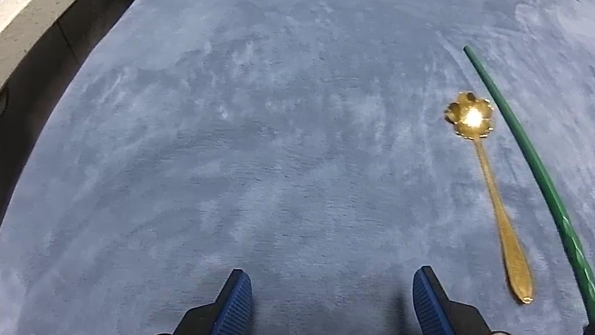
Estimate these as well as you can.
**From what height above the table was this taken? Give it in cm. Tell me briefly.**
It's 14.9 cm up.

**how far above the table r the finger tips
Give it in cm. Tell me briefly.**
The tips are 2.0 cm up.

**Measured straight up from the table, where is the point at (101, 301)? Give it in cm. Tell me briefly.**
It's 0.0 cm up.

